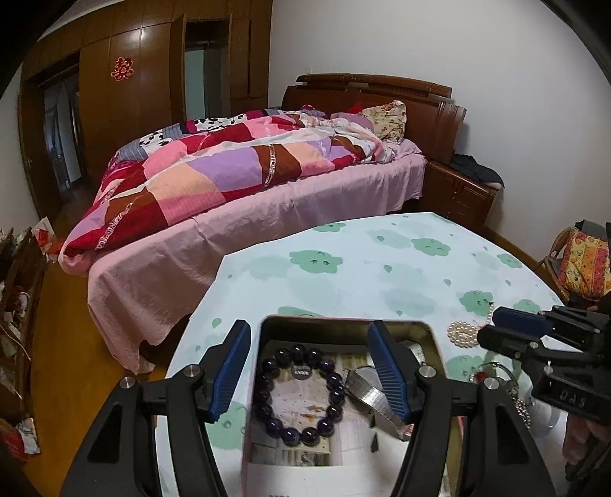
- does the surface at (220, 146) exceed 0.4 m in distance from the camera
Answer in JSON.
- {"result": true}
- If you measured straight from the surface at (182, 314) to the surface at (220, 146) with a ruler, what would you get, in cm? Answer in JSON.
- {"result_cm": 67.6}
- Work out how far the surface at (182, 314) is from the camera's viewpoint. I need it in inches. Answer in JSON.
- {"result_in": 27.7}
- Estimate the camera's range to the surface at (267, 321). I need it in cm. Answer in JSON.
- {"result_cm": 17.7}
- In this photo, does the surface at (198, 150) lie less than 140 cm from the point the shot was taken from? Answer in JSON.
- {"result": true}
